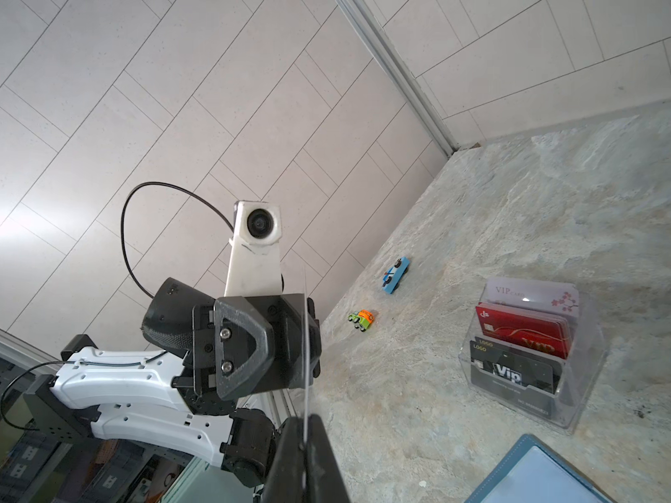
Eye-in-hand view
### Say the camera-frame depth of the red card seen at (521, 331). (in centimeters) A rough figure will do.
34

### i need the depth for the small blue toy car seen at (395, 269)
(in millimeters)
613

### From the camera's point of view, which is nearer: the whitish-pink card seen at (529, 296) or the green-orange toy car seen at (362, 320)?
whitish-pink card

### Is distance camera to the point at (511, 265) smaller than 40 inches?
Yes

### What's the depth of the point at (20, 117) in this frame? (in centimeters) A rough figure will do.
51

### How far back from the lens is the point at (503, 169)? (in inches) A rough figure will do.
24

